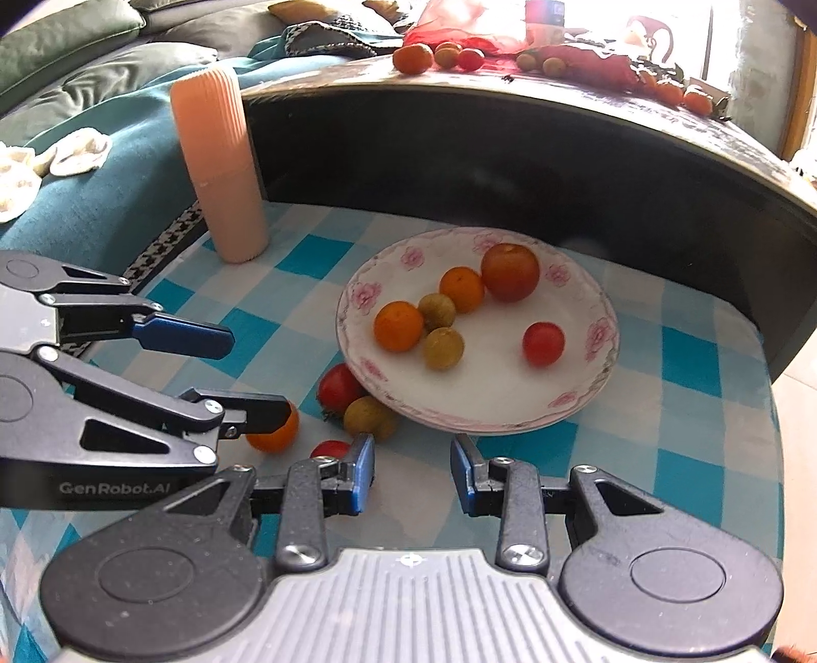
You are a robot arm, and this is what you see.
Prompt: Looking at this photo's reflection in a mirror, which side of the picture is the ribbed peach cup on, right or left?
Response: Right

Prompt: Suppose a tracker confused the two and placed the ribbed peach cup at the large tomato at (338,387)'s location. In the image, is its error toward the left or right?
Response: Right

